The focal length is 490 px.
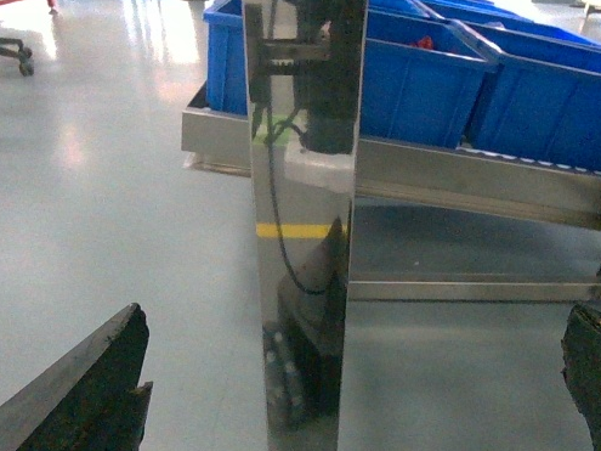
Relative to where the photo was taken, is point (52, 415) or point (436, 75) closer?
point (52, 415)

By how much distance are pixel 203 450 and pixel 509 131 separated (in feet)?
2.356

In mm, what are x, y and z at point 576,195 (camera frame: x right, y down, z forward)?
(499, -55, 867)

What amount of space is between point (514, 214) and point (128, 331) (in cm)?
90.7

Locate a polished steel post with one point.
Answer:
(304, 215)

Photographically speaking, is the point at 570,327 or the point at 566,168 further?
the point at 566,168

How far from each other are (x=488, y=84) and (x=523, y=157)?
15.8cm

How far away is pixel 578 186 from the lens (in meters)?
0.858

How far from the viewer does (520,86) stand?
0.805 m

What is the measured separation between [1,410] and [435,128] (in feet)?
2.784

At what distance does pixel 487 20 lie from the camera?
144.4cm

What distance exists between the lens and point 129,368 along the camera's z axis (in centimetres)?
9.3

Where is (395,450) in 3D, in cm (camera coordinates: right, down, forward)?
(13.6, 32.3, 70.4)

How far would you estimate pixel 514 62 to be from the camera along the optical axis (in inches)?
30.66

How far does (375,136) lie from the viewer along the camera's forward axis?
862mm

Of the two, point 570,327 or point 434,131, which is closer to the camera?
point 570,327

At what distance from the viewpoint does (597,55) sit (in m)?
1.087

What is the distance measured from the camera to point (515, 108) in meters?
0.828
